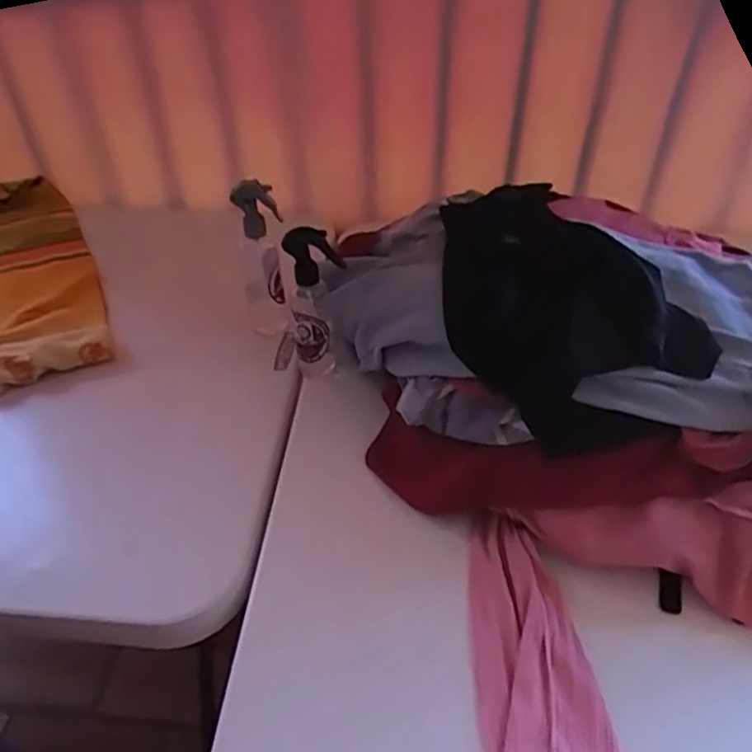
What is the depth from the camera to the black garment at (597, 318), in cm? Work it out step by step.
Edges: (450, 203), (662, 430)
True size parallel to the image plane ≈ 31.0 cm
Size in pixels = sqrt((662 - 450)^2 + (430 - 203)^2) = 311 px
Focal length ≈ 630 px
Depth = focal length * true size / size in pixels = 630 * 31.0 / 311 = 62.8 cm
